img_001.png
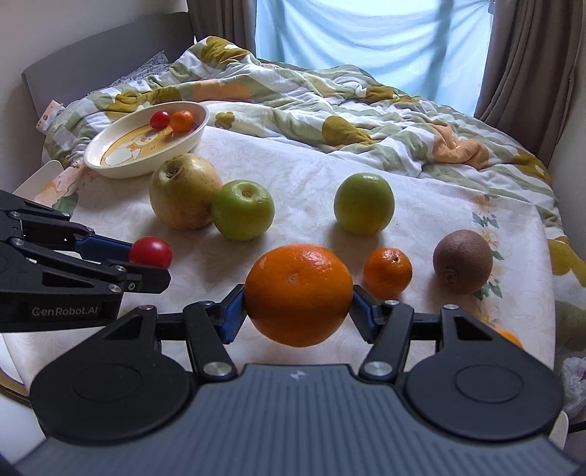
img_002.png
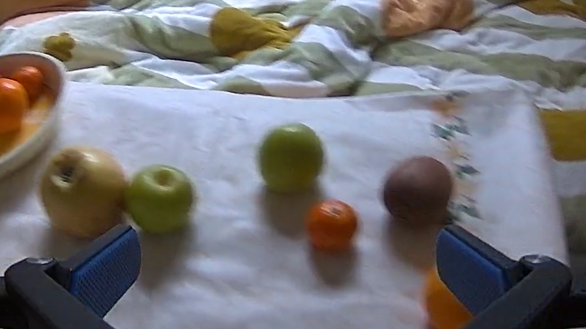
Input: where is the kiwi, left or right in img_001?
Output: right
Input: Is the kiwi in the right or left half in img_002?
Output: right
